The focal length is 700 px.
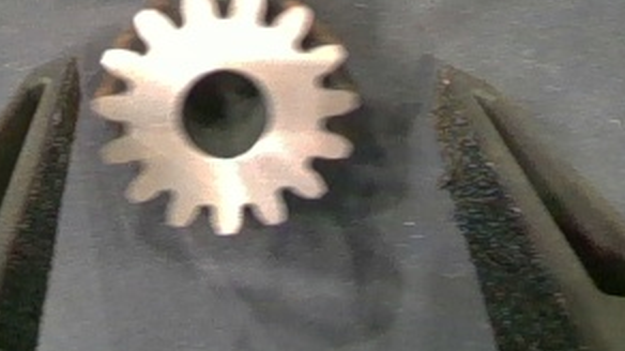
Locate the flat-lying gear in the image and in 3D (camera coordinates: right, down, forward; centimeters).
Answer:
(225,108), at (-1.6, -1.2, 12.5)

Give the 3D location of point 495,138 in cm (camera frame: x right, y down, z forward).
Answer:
(2.6, -0.6, 10.8)

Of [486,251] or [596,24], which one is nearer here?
[486,251]

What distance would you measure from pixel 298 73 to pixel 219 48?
0.043 feet

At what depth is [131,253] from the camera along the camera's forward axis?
0.471 ft

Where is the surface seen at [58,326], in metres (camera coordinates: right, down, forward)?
(-0.055, 0.033, 0.148)

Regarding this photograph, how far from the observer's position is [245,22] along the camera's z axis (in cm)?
10.5

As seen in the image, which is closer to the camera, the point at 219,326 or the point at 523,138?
the point at 523,138

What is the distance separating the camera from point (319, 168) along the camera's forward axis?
143mm

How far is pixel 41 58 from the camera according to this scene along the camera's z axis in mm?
125

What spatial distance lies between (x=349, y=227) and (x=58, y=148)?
6.7cm

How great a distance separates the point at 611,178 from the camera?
0.507ft

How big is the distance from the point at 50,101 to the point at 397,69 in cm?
6.7

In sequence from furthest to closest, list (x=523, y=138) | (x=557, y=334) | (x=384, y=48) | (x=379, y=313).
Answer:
(x=379, y=313), (x=384, y=48), (x=523, y=138), (x=557, y=334)

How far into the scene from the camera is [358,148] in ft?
0.469

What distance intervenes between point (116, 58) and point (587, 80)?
9.3 cm

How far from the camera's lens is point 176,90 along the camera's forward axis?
0.106m

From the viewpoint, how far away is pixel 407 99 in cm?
14.1
